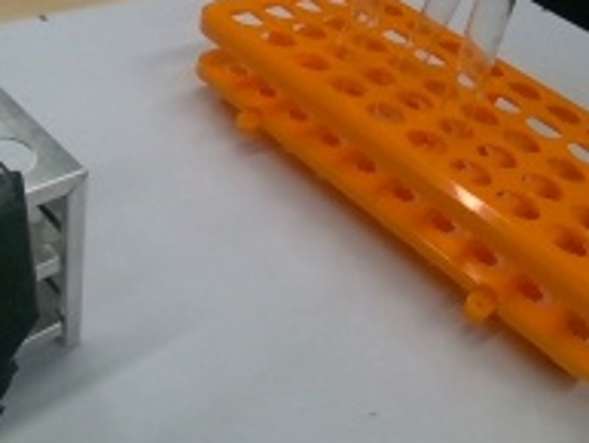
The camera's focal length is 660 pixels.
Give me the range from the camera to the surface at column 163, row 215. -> about 279 millimeters
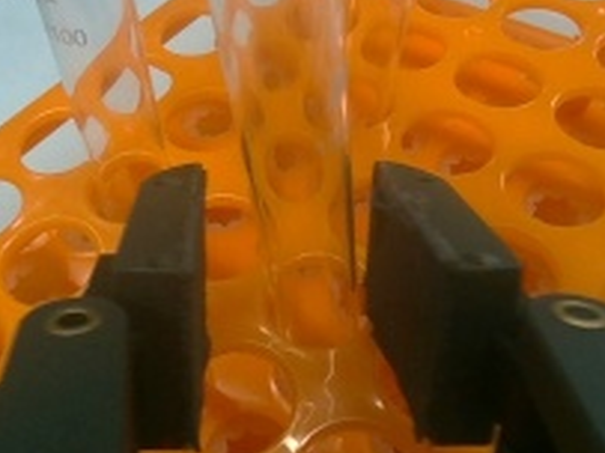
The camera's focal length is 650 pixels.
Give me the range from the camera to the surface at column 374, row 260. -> about 94 millimeters
